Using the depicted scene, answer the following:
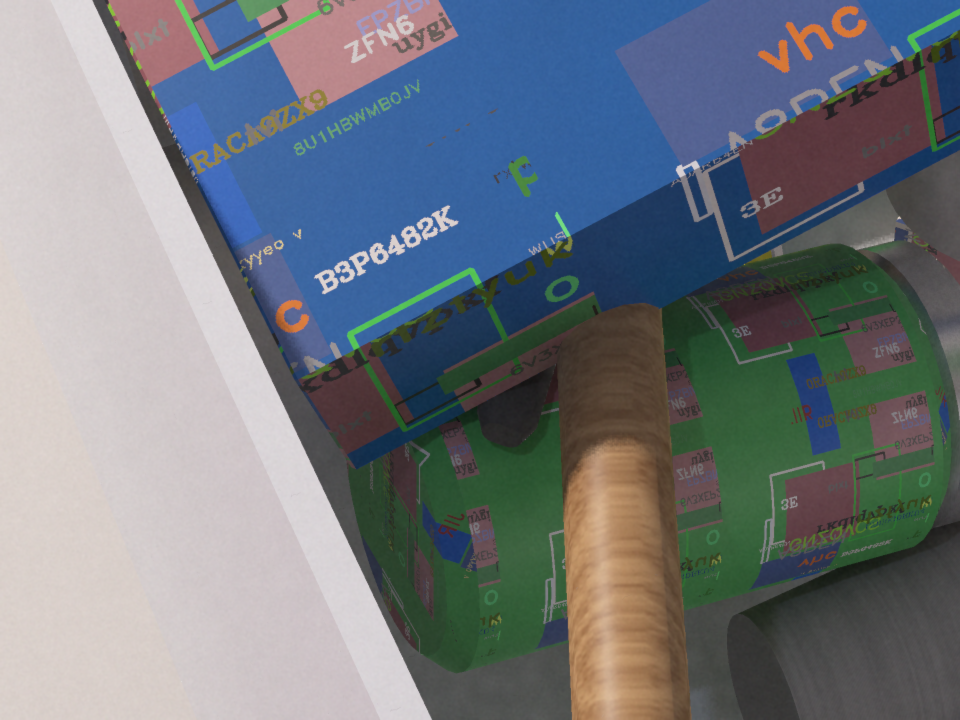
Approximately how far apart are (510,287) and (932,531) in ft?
0.588

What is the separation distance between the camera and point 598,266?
723mm

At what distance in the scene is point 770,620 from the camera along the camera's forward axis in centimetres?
82.2

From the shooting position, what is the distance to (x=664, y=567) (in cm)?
69.3

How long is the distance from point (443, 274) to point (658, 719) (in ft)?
0.367

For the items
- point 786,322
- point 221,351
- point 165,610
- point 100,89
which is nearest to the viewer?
point 221,351

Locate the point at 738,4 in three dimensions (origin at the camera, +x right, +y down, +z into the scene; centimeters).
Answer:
(5.7, -7.9, 71.9)

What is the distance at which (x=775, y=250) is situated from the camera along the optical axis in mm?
943

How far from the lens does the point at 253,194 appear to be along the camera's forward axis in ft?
2.379

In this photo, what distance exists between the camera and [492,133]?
71.9cm

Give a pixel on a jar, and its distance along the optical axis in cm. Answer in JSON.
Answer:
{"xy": [760, 455], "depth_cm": 78.0}

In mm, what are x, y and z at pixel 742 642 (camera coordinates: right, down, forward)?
(68, 73, 838)

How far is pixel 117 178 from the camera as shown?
0.733 meters

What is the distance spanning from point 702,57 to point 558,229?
0.051 m

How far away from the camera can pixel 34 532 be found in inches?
36.66

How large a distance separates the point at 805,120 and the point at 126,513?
0.274m

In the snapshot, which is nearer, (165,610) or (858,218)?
(165,610)
